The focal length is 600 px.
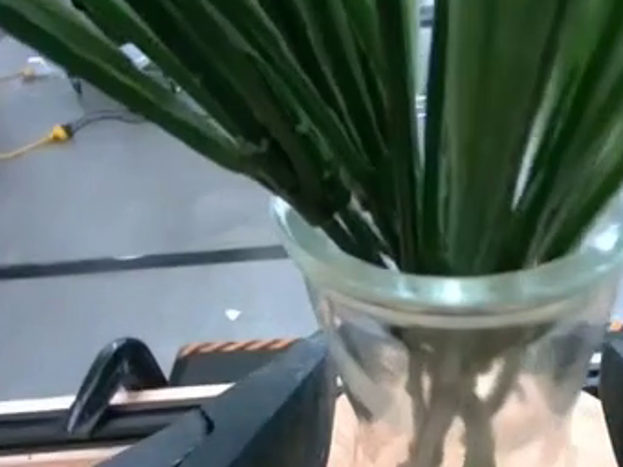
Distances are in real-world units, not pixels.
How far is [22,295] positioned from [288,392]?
84.23 inches

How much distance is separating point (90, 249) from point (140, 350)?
1830 mm

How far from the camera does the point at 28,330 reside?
1.882m

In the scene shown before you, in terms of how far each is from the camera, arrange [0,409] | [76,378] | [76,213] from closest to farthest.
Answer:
1. [0,409]
2. [76,378]
3. [76,213]

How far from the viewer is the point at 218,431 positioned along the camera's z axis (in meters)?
0.071

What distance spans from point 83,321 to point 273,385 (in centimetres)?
192.2

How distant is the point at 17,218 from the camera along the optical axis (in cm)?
240.8

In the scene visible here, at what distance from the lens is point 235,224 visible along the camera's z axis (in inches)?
84.95

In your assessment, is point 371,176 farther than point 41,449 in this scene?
No

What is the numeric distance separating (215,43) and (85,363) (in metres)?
1.801

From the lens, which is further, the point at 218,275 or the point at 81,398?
the point at 218,275

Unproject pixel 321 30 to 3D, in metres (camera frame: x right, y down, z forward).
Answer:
(0.002, -0.024, 0.072)

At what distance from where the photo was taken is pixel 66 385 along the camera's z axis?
167.2cm

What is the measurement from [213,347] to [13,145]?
1.750 m

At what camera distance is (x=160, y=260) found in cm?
205.6

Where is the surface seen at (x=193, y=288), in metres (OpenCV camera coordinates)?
(-0.351, 0.171, 1.911)

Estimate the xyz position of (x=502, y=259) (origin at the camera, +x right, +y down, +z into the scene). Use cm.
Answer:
(2.8, 0.4, 8.2)

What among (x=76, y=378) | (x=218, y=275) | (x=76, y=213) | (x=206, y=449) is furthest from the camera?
(x=76, y=213)

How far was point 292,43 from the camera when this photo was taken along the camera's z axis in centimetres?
7.3

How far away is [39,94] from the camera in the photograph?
3375mm

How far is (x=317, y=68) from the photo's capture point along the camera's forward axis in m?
0.074

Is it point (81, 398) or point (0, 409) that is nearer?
point (81, 398)

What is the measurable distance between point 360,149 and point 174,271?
196.9 centimetres
